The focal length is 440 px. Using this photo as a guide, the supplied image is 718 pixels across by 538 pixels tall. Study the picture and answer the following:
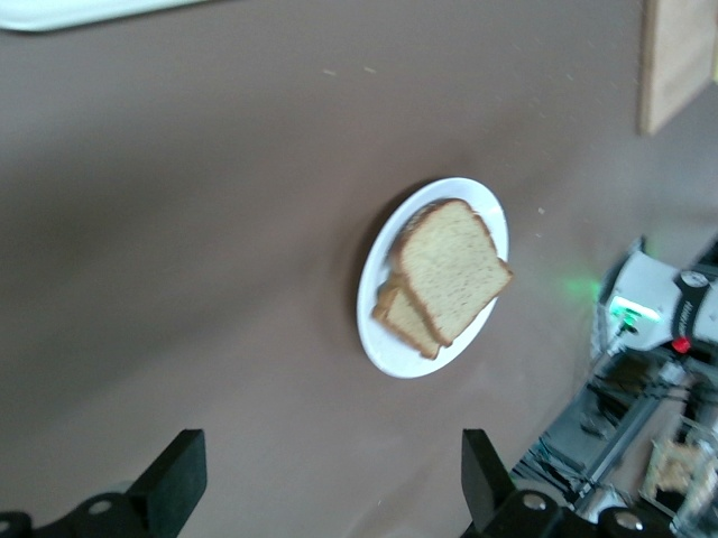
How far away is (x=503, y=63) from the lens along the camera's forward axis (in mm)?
478

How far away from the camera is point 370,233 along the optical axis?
438 mm

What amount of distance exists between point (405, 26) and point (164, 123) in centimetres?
23.0

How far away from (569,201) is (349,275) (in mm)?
414

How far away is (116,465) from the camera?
0.344m

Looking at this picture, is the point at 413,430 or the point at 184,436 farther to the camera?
the point at 413,430

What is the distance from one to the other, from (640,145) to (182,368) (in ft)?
2.658

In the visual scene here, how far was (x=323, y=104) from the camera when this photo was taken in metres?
0.363

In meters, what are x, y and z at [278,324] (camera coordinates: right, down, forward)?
(-0.077, 0.047, 0.401)

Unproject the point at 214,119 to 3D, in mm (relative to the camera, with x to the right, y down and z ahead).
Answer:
(-107, -112, 314)

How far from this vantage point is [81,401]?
1.031ft

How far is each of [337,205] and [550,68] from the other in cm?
34.5

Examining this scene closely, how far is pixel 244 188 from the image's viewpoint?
13.51 inches

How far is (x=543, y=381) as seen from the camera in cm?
80.7

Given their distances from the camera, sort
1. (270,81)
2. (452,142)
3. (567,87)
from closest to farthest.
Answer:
(270,81) < (452,142) < (567,87)

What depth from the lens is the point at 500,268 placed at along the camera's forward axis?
47.4 centimetres

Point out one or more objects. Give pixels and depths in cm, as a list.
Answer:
- plate [386, 346]: 47.5 cm

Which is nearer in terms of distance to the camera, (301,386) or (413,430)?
(301,386)
